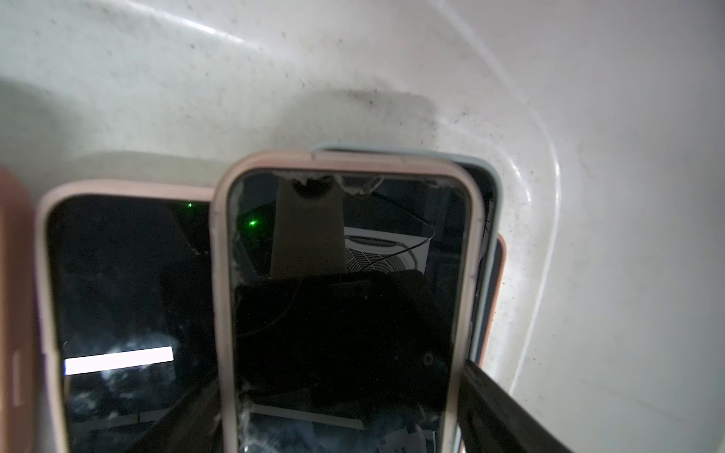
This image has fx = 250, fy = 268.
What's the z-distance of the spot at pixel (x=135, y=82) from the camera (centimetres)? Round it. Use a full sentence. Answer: Relative to the camera, the spot at pixel (x=135, y=82) sits at a depth of 7 centimetres.
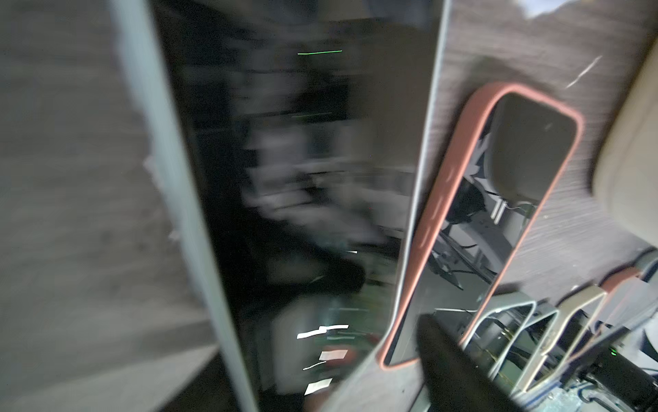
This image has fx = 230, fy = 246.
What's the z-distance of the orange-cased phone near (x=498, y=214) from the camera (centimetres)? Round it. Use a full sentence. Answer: Relative to the camera, the orange-cased phone near (x=498, y=214) sits at a depth of 12 centimetres.
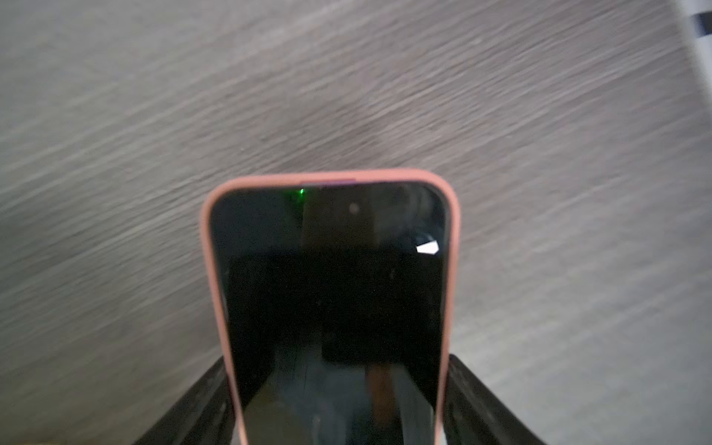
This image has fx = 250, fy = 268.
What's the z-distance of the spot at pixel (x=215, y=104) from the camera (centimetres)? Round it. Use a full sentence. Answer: Relative to the camera, the spot at pixel (x=215, y=104) sits at a depth of 11 centimetres.
